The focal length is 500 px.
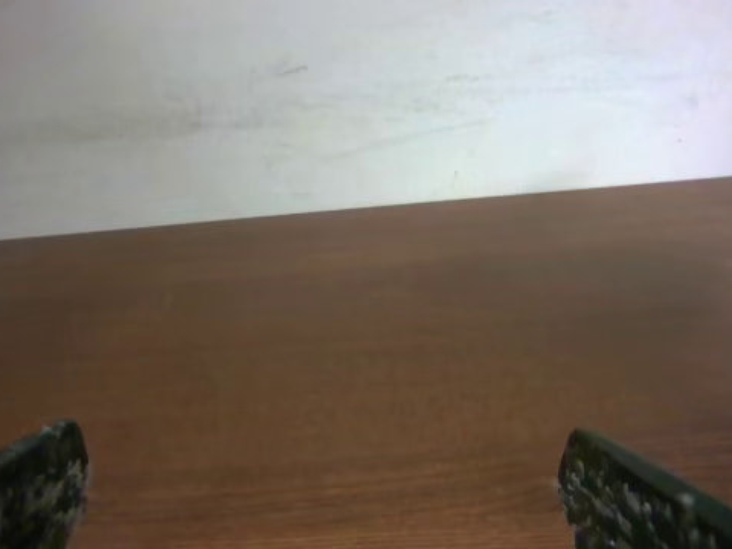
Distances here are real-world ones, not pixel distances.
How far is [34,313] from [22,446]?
0.46m

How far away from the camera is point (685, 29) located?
21.41 inches

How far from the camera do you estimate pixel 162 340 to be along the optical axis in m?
0.40

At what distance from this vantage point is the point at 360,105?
563 mm

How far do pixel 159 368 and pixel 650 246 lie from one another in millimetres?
462

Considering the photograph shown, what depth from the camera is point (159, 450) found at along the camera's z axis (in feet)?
1.00

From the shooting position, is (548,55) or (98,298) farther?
(548,55)

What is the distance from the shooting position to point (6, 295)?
48.6cm

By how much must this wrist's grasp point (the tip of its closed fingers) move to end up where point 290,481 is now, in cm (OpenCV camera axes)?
(-3.7, 8.5, 18.8)

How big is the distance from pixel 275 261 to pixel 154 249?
15.6cm

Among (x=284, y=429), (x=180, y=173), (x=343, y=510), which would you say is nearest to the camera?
(x=343, y=510)

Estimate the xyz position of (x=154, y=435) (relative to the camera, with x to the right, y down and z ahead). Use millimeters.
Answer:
(-139, 106, 317)

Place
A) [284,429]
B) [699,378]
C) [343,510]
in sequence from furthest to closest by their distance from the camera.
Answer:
1. [699,378]
2. [284,429]
3. [343,510]

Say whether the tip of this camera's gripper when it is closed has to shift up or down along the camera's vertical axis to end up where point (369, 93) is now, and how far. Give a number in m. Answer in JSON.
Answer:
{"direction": "up", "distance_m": 0.237}

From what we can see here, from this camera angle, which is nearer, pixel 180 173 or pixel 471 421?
pixel 471 421

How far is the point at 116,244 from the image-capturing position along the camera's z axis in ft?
1.89

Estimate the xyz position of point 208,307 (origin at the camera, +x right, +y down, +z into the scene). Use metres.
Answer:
(-0.146, 0.030, 0.447)

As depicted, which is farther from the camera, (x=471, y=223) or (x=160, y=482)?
(x=471, y=223)

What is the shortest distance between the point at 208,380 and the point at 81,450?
0.28 m

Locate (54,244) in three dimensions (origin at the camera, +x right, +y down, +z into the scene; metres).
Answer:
(-0.389, -0.037, 0.589)

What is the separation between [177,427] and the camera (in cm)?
32.1

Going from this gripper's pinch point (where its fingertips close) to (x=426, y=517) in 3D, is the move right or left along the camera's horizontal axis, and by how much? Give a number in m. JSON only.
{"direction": "right", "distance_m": 0.038}

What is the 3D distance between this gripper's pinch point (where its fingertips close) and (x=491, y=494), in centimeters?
20.9

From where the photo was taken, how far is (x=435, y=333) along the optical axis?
39.6cm

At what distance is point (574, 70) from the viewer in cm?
55.8

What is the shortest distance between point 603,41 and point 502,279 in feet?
0.98

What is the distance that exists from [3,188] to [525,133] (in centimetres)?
63.9
